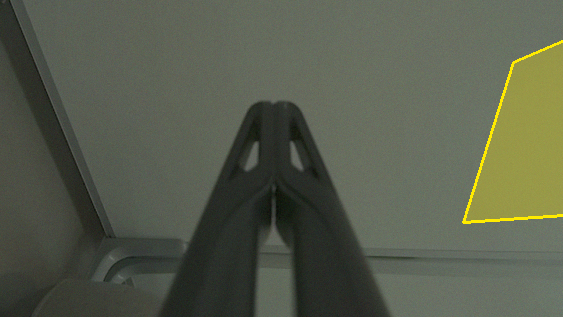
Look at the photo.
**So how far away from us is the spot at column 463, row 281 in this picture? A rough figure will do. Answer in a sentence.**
The range from the camera to the spot at column 463, row 281 is 95 cm.

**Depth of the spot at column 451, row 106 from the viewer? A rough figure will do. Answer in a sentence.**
From the lens, the spot at column 451, row 106 is about 66 cm away.

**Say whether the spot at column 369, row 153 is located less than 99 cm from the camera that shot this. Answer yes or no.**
Yes

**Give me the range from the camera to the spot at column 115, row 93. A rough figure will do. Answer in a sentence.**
The spot at column 115, row 93 is at a depth of 69 cm.

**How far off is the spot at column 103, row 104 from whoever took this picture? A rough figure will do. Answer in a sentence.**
The spot at column 103, row 104 appears at a camera distance of 70 cm.

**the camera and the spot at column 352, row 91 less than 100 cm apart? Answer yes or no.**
Yes

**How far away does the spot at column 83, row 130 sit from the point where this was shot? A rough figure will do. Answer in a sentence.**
The camera is separated from the spot at column 83, row 130 by 74 cm.

